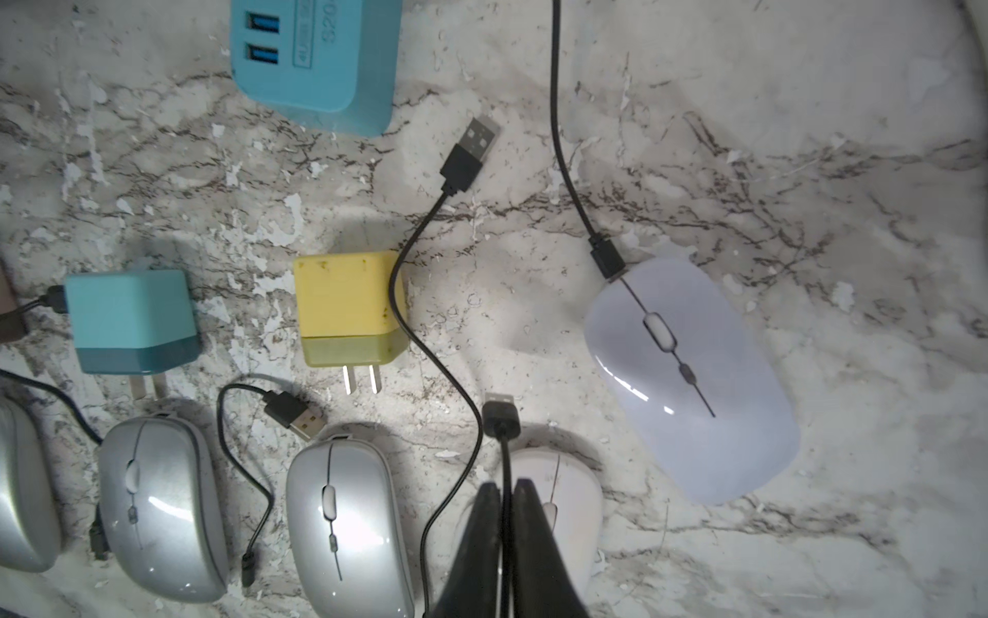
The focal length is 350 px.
Quick one: lateral offset from the jaws to the teal charger @ column 131, row 320? (in mm)
Left 165 millimetres
Going 100 millimetres along the direction the fingers point: short of the teal charger @ column 131, row 320 still? Write 1 for yes and 0 for no.
0
How should the TCP move vertically in its camera image, up or down, to point straight at the teal charger @ column 131, row 320?
Up
